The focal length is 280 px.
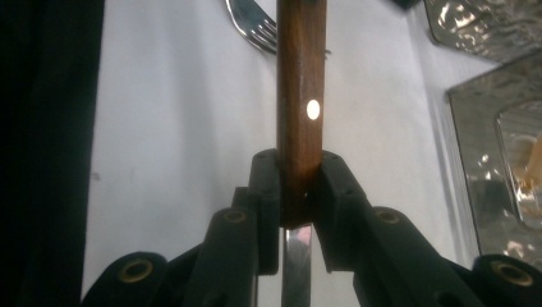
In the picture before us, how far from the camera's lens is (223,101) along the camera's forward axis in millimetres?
139

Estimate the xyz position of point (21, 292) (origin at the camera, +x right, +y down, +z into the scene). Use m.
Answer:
(-0.084, 0.047, 0.093)

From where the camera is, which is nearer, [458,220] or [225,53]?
[225,53]

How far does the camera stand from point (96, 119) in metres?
0.112

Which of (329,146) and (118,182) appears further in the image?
(329,146)

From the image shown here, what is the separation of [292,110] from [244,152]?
0.068 meters

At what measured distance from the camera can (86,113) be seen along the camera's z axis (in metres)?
0.112

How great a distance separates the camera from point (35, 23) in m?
0.156

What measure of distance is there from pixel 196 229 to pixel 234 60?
87 millimetres

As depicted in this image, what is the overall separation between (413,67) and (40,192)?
0.805ft

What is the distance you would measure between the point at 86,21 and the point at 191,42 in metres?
0.045

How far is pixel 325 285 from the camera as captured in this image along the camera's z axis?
0.462ft

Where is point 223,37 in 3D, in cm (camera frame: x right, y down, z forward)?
(-2.5, -6.1, 14.7)

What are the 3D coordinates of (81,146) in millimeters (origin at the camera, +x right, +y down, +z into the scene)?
(-75, -3, 109)

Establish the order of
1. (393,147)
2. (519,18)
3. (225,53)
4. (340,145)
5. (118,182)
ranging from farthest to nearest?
1. (519,18)
2. (393,147)
3. (340,145)
4. (225,53)
5. (118,182)

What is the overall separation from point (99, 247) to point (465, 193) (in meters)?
0.240

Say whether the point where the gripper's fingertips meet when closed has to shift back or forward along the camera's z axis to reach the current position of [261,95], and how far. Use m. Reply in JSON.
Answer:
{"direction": "forward", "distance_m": 0.038}

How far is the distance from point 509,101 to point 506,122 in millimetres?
14

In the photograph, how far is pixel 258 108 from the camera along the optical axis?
14.7 centimetres

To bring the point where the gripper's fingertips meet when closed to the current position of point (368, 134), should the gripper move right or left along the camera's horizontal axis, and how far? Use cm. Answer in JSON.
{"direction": "right", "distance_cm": 5.5}

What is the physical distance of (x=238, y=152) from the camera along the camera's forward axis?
0.448ft

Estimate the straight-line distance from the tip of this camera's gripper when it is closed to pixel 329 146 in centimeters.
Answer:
5.8

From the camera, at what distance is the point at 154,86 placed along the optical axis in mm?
125

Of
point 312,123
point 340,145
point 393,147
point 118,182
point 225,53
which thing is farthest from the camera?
point 393,147

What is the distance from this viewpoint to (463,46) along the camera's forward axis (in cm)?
24.5

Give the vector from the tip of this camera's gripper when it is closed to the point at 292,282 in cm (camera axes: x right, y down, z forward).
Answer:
(-0.3, 3.1, -3.2)
